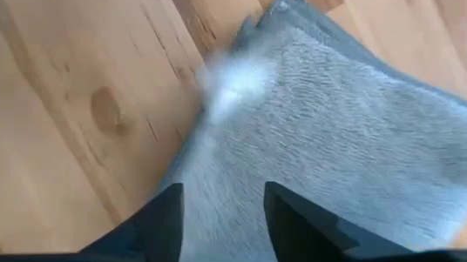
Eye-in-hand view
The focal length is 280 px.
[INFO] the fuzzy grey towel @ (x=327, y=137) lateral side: Right
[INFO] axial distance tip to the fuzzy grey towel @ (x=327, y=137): 0.060 m
